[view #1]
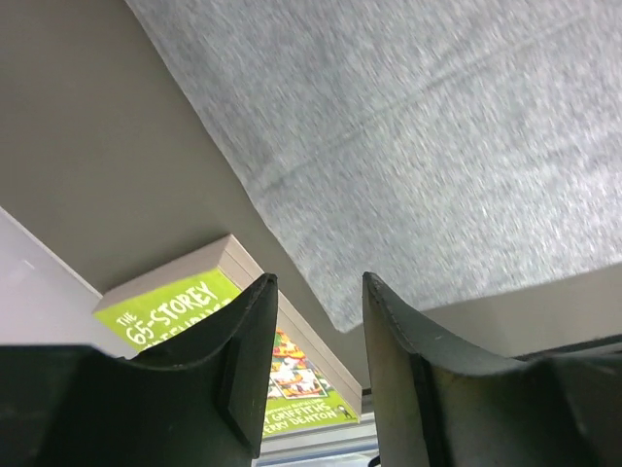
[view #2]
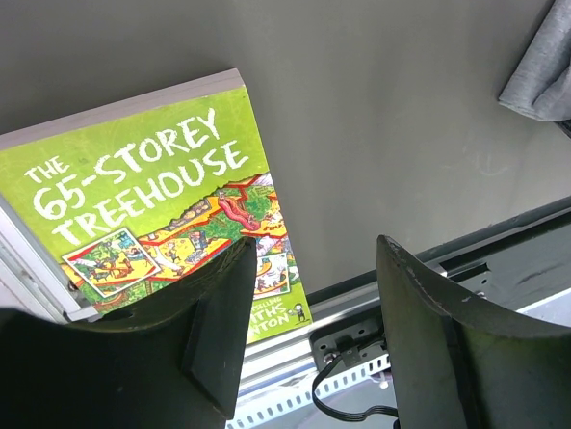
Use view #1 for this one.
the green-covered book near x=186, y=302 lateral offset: 9.0 centimeters left
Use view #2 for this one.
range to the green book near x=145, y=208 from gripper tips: 11.2 centimeters
